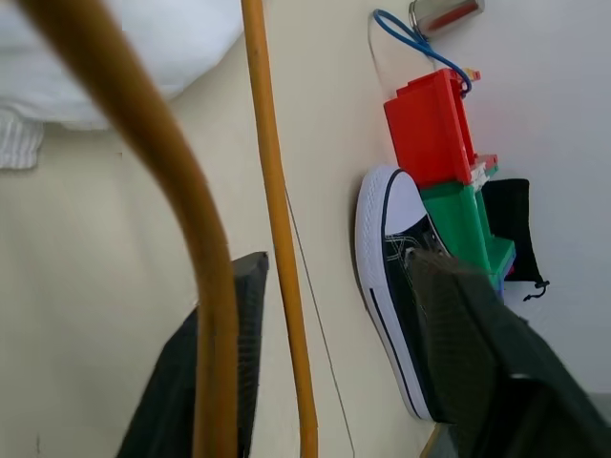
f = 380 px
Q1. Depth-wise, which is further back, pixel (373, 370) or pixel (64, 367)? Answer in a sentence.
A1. Between pixel (373, 370) and pixel (64, 367), the more distant from the lens is pixel (373, 370).

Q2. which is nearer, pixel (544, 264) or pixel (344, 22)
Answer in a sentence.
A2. Depth-wise, of pixel (544, 264) and pixel (344, 22), the nearer is pixel (344, 22).

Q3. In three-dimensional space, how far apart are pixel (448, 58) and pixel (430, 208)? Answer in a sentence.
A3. The distance of pixel (448, 58) from pixel (430, 208) is about 27.2 cm.

